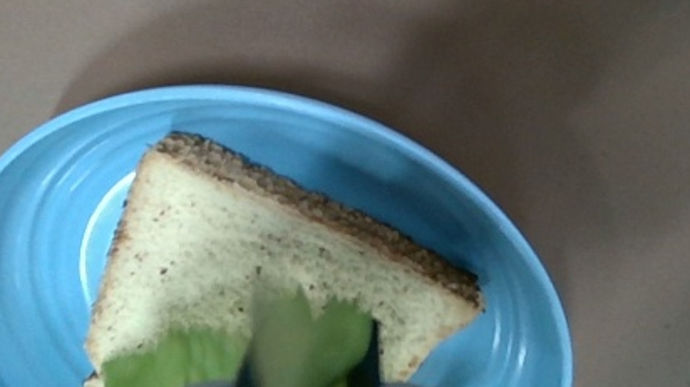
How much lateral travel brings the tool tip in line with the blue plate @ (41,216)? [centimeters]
9.1 centimeters left
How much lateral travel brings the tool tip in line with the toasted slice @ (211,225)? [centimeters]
3.3 centimeters left
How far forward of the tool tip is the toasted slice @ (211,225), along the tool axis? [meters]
0.028 meters
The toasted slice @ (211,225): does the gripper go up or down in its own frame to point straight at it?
up
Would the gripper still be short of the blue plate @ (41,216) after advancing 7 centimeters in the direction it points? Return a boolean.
false
